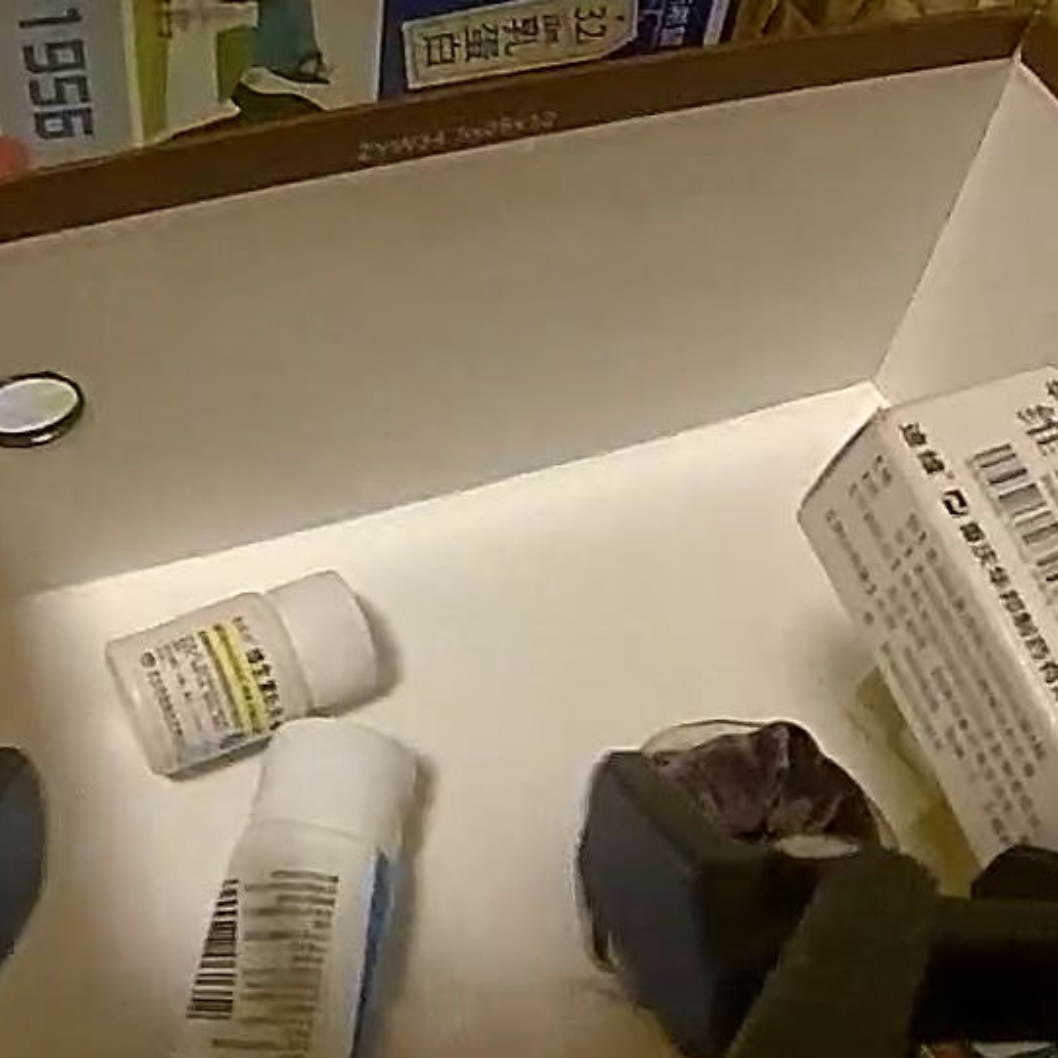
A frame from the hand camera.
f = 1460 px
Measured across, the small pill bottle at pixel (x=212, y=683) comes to 2.6 cm.
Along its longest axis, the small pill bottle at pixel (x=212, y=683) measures 4.9 cm.
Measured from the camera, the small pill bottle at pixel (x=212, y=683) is 26.9 cm away.
